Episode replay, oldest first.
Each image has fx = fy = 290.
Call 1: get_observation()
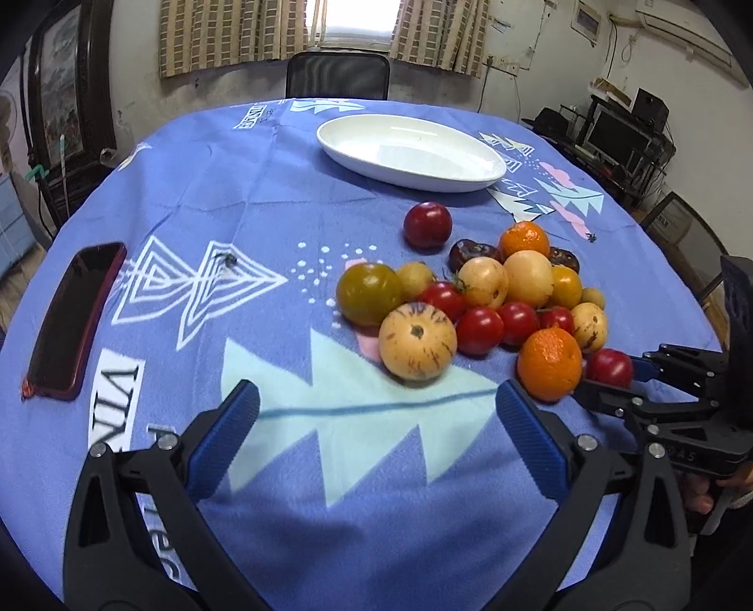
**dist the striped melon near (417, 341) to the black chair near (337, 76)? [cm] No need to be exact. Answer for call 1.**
123

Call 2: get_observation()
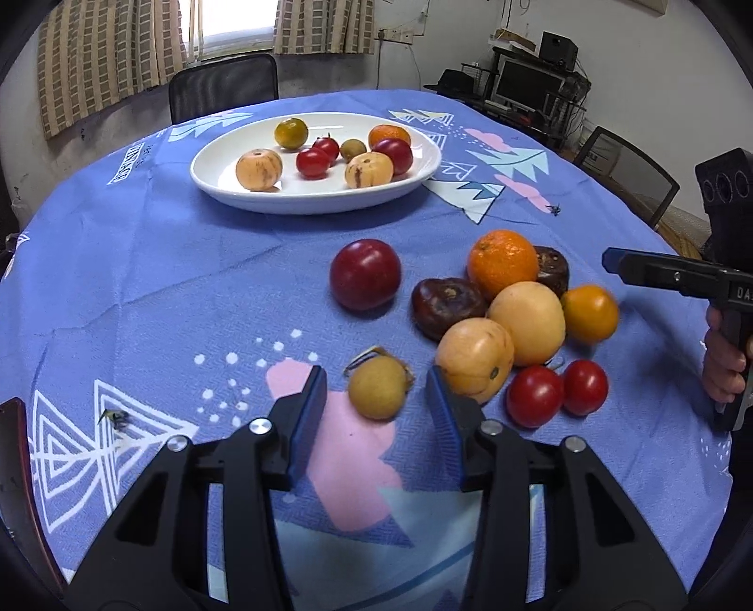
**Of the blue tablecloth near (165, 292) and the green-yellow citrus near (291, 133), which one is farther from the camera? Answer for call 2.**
green-yellow citrus

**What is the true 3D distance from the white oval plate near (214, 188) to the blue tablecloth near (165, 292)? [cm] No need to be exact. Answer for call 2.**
8

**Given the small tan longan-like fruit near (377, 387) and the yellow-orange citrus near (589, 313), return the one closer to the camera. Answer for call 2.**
small tan longan-like fruit

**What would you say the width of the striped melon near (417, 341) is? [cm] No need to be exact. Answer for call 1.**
4

